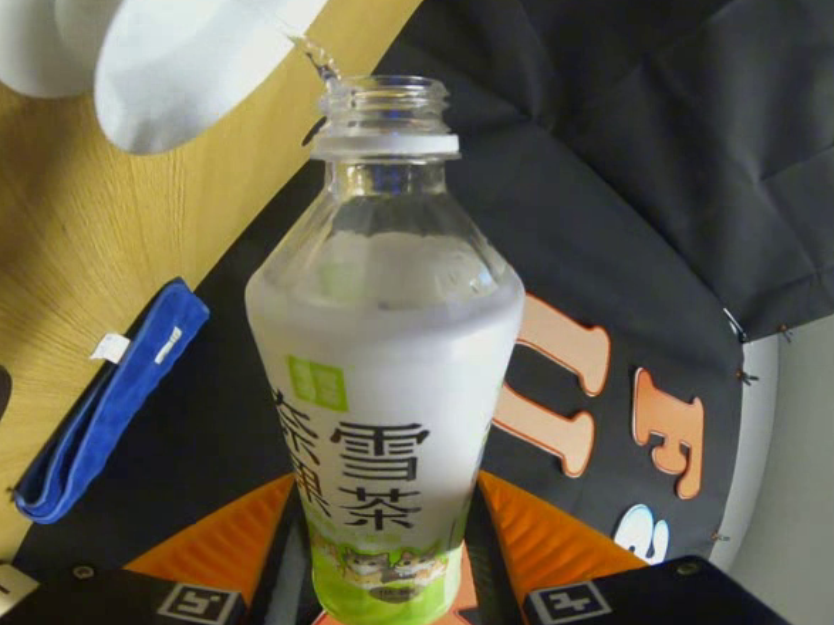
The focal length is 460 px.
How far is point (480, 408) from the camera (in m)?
0.090
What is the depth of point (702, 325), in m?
1.062
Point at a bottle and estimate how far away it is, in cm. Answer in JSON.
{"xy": [387, 289], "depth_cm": 7.9}
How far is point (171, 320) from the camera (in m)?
0.438
